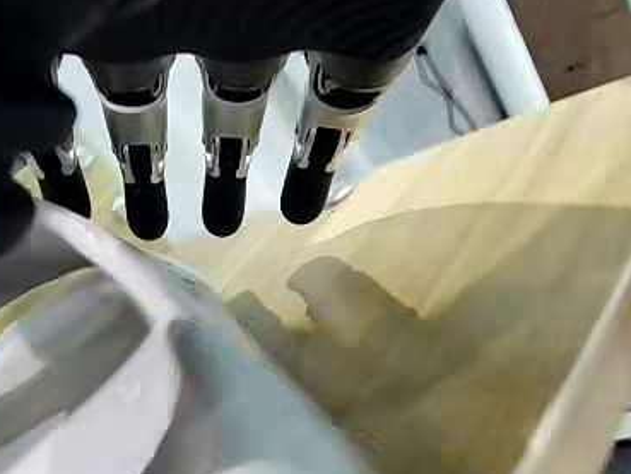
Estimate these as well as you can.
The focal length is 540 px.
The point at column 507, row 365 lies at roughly 11.5 centimeters from the camera.
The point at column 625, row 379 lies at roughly 11.1 centimeters from the camera.
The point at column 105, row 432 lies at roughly 11.2 centimeters from the camera.
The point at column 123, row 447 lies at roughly 10.2 centimeters from the camera.
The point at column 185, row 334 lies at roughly 10.9 centimeters from the camera.
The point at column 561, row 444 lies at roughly 9.8 centimeters from the camera.
